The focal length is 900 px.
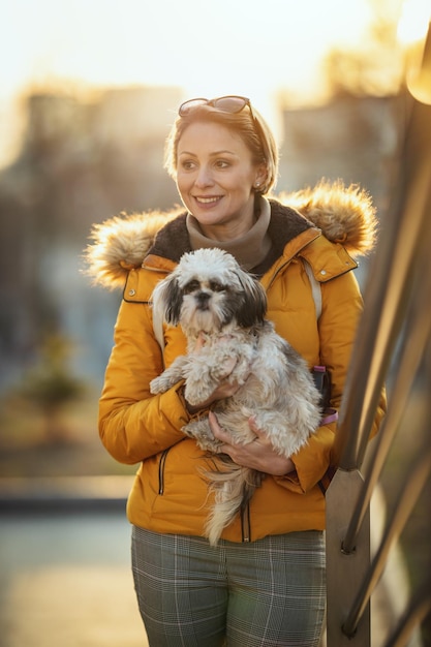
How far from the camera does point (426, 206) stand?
3.47 feet

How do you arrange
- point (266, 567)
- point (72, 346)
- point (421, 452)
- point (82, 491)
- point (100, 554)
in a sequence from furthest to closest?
point (72, 346) → point (82, 491) → point (100, 554) → point (266, 567) → point (421, 452)

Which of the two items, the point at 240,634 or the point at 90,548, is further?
the point at 90,548

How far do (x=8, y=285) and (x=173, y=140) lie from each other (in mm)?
10976

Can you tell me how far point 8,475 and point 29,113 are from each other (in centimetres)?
498

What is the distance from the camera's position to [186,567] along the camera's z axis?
2254 millimetres

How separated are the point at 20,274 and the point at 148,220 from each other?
35.3ft

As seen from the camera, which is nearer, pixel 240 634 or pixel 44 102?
pixel 240 634

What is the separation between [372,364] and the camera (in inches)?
58.1

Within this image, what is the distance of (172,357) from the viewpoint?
242 cm

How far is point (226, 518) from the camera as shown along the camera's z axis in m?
2.18

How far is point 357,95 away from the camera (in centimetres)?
1038

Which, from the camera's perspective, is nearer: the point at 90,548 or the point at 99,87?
the point at 90,548

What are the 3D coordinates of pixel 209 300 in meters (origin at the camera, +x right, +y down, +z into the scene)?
(-0.02, -0.06, 2.32)

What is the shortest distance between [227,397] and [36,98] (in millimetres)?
10809

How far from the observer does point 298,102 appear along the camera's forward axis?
11039 mm

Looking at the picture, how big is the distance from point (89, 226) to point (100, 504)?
6365 millimetres

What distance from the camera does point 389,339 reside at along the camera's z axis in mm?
1375

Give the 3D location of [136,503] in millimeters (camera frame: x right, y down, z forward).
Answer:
(-205, 472, 2344)

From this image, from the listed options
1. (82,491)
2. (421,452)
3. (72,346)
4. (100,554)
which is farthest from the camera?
(72,346)

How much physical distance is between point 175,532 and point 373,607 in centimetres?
321

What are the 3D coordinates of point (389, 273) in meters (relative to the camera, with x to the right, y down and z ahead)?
(0.24, -0.07, 1.22)

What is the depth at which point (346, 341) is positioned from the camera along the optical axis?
2.26m
